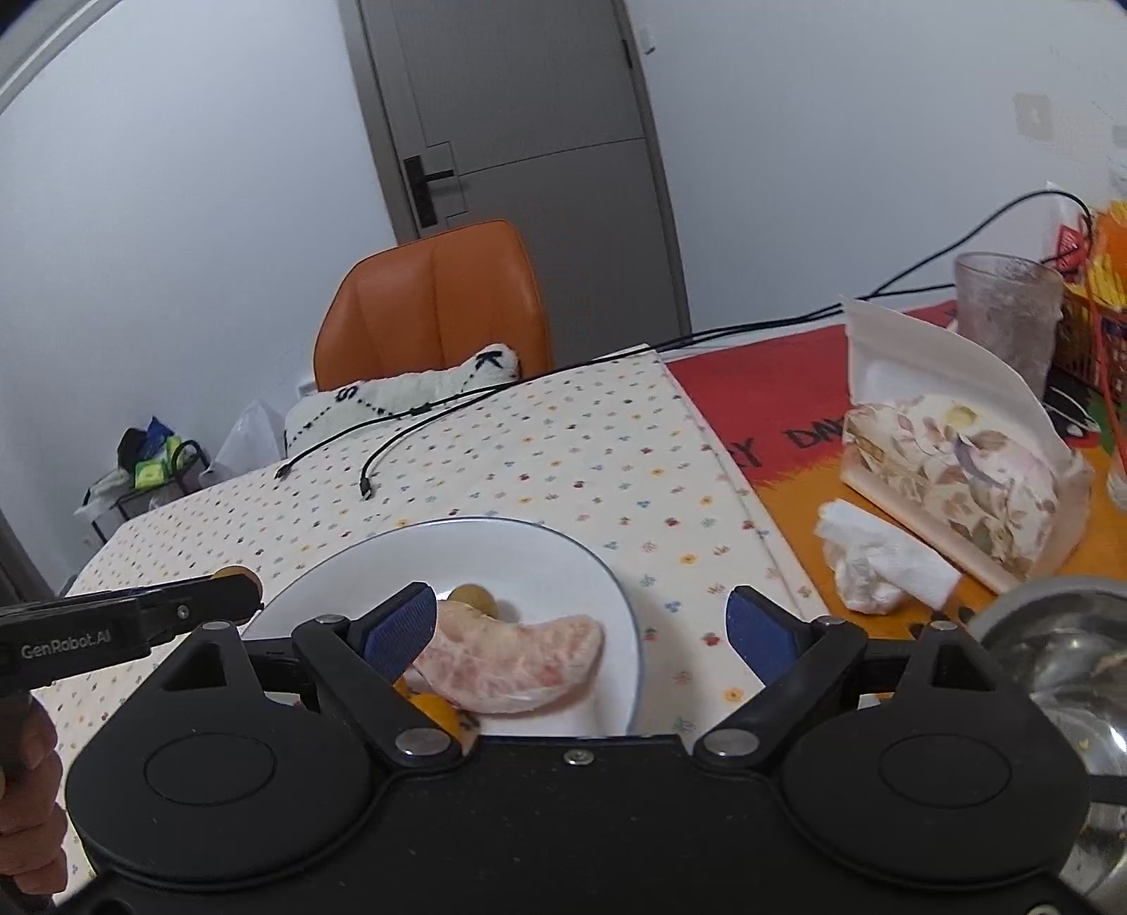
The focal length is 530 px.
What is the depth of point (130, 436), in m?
1.42
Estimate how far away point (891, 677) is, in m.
0.08
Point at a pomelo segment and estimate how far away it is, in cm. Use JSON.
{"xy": [521, 661], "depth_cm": 19.5}
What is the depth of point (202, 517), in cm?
44.0
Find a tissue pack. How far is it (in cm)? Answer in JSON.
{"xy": [951, 457], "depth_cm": 19.9}
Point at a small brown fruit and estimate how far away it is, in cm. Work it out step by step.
Location: (473, 598)
Opposite edges: (454, 589), (497, 606)
Size in the image = √((497 - 454)² + (606 - 589)²) = 46 px
Actual size ≈ 2.1 cm
Depth = focal length × actual size / size in the image = 530 × 2.1 / 46 = 24.2 cm
